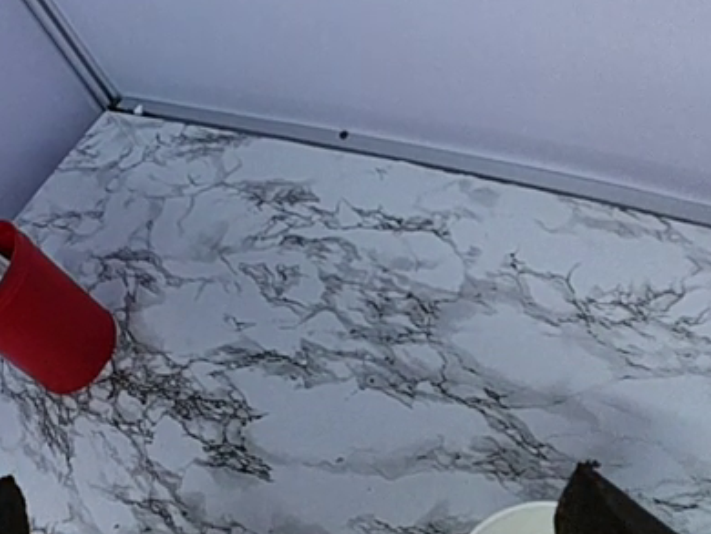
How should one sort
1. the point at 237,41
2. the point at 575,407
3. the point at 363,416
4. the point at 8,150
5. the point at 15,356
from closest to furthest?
the point at 575,407
the point at 363,416
the point at 15,356
the point at 237,41
the point at 8,150

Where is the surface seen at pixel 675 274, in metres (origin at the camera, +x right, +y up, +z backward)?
(0.254, -0.011, -0.458)

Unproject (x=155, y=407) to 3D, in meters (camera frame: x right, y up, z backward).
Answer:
(-0.175, -0.128, -0.535)

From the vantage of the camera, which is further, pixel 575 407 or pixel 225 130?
pixel 225 130

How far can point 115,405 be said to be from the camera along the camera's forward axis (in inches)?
21.61

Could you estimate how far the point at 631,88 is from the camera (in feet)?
1.457

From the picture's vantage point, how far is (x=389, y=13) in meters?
0.506

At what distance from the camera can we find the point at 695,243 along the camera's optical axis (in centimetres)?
46.6

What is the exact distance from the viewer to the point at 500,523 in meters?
0.301

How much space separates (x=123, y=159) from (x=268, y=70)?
0.811 ft

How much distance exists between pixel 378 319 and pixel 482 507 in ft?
0.592

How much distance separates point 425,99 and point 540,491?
36.1 cm

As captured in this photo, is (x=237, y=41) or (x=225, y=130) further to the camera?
(x=225, y=130)

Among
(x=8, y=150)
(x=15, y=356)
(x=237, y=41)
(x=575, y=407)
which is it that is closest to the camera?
(x=575, y=407)

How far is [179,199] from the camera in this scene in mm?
689

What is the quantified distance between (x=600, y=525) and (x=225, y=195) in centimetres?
61.9

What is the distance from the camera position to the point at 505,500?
407 mm

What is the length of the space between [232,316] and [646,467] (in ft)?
1.224

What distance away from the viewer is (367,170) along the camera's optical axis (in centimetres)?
62.3

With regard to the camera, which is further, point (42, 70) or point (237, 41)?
point (42, 70)

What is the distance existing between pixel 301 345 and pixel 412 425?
12.4 centimetres

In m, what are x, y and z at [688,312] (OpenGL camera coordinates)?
(0.254, -0.039, -0.436)

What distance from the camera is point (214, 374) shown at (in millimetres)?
538
